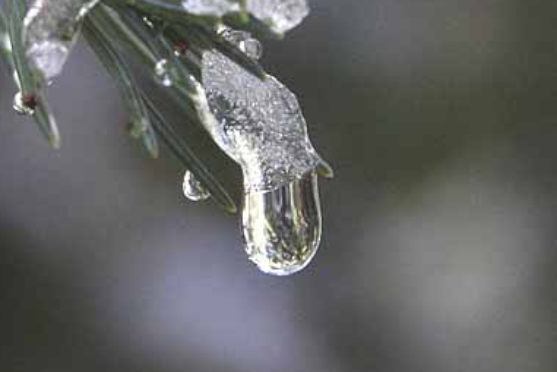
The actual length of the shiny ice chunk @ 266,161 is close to 1.7 cm.
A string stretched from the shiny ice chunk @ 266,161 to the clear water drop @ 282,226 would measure 0.6 cm.
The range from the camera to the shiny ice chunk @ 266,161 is 11.8 cm.
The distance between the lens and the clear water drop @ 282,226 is 12.1 cm.
